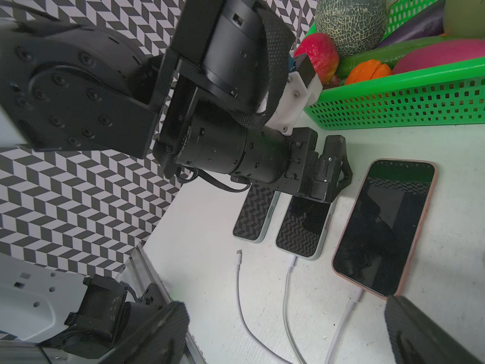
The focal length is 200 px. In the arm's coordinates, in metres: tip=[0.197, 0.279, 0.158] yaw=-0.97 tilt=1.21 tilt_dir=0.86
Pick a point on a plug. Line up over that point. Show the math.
Plug: at (292, 261)
Where the gripper would land: (359, 333)
Offset right in the image ≈ -0.064 m
Offset up in the image ≈ 0.078 m
Image right, in the arm's axes = (cos(yaw), sin(yaw)) = (cos(-0.97), sin(-0.97)) = (0.565, -0.825)
Image up, in the arm's axes = (-sin(yaw), cos(yaw)) = (0.825, 0.565)
Move = offset right · image right + offset up · image up = -0.064 · (0.565, -0.825) + 0.078 · (0.825, 0.565) = (0.028, 0.097) m
New position = tip + move = (0.197, 0.279) + (0.028, 0.097) = (0.225, 0.376) m
Length of the move = √(0.028² + 0.097²) = 0.101 m
Lined up before moving (within 0.02 m)? 0.101 ≥ 0.02, so no
